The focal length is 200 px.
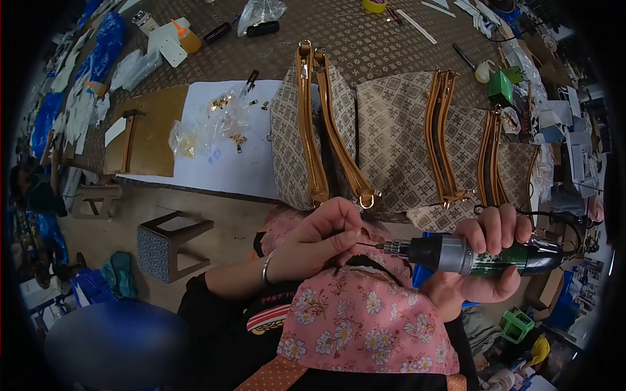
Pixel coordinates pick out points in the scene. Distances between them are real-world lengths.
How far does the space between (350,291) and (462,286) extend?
12.2 cm

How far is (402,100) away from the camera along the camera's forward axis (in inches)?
15.44

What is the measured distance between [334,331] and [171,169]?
60.9cm

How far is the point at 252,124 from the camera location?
49.9cm

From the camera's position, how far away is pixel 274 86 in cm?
50.7

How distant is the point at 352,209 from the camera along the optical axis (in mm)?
210

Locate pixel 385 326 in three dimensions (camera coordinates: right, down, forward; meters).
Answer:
(0.074, 0.136, 0.172)

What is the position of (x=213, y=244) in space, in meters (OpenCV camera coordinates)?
(-0.709, 0.318, 1.239)

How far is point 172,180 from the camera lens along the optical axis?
0.505m

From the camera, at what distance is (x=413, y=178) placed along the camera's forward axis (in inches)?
14.41

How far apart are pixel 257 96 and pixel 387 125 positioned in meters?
0.361

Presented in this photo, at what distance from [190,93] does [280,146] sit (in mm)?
394

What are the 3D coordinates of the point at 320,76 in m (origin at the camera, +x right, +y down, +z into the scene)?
(0.009, -0.228, 0.324)

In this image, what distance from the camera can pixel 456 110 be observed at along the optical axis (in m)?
0.375

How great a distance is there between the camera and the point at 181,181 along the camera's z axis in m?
0.503

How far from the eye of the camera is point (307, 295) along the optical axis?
0.583ft

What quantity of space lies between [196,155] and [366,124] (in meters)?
0.466
